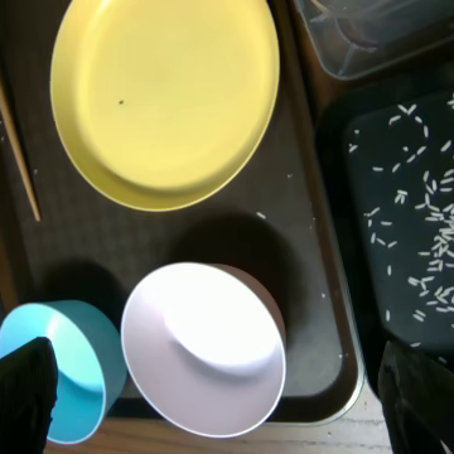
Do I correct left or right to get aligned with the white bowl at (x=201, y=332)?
The lateral correction needed for the white bowl at (x=201, y=332) is to the left.

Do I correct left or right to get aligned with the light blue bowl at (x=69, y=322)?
The lateral correction needed for the light blue bowl at (x=69, y=322) is to the left.

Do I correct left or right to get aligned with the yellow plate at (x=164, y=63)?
The lateral correction needed for the yellow plate at (x=164, y=63) is to the left.

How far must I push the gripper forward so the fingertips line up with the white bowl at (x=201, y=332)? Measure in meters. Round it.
Only counting the approach direction, the white bowl at (x=201, y=332) is forward of the fingertip plane by 0.18 meters.

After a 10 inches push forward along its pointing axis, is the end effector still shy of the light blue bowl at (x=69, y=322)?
No

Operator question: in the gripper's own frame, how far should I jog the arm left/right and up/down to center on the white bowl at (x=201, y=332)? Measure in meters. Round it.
Aligning the claw with the white bowl at (x=201, y=332) in the gripper's own frame takes 0.01 meters to the left and 0.13 meters down.

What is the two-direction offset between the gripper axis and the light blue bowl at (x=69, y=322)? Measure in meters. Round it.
To center the light blue bowl at (x=69, y=322) on the tool axis, the gripper moves 0.11 meters to the left and 0.13 meters down.

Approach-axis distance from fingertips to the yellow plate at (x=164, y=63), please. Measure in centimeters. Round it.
Measured along the approach axis, the fingertips are short of the yellow plate at (x=164, y=63) by 25 centimeters.

